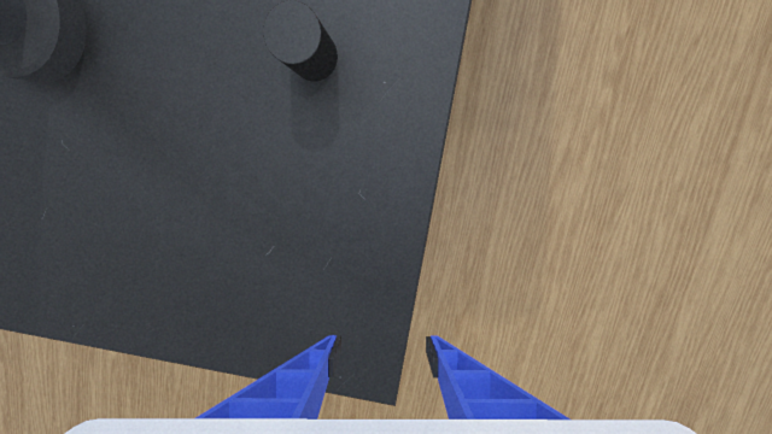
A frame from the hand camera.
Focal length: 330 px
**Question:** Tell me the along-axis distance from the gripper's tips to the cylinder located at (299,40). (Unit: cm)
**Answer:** Estimated 3.4 centimeters.

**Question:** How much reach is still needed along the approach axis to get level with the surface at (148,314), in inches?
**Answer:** 4.9 inches.

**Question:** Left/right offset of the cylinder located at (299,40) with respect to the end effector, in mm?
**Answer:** Maybe 51 millimeters left.

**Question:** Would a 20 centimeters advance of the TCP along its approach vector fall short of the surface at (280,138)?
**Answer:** no

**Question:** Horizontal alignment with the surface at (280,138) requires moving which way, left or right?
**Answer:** Going by the photo, left.

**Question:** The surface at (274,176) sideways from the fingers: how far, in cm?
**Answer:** Just about 8.8 centimeters left.

